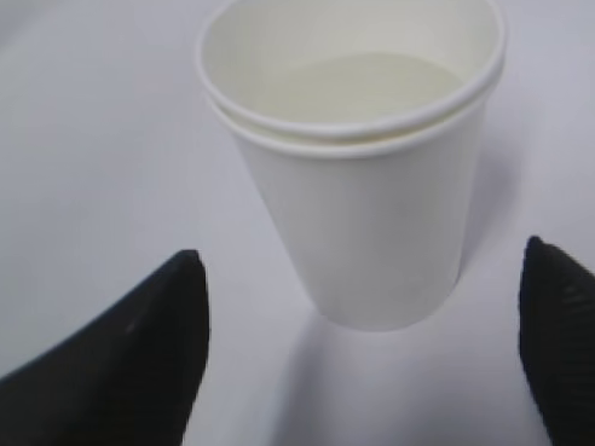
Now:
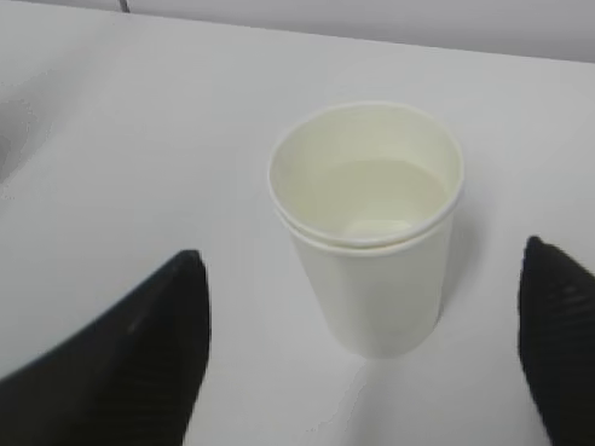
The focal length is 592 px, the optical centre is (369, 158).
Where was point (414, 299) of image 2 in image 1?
[422, 240]
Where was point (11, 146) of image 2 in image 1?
out of view
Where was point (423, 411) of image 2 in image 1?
[437, 407]
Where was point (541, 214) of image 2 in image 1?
[591, 147]
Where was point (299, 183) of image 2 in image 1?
[254, 77]
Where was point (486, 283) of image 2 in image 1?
[522, 233]
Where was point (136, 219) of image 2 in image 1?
[63, 162]
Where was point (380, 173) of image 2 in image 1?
[374, 73]
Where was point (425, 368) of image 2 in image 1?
[438, 345]
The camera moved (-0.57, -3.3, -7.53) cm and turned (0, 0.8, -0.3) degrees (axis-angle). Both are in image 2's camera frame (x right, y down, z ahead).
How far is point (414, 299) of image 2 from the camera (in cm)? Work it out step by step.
In image 1: (422, 240)
Lens distortion: small
Corrected for the turn = (422, 240) rotated by (0, -0.8, 0.3) degrees = (413, 240)
Parallax in y = 240 − 299 = -59 px
Pixels from centre = 240 − 158 = 82 px
Depth = (focal length × move down − pixels from centre × move ahead) / parallax = (592 × (-3.3) − 82 × (-7.53)) / (-59) = (-1953.6 − (-617.46)) / (-59) = -1336.14 / (-59) = 22.6 cm
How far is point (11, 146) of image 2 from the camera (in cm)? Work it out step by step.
In image 1: out of view, so can't triangulate
Depth by eye ≈ 39.1 cm
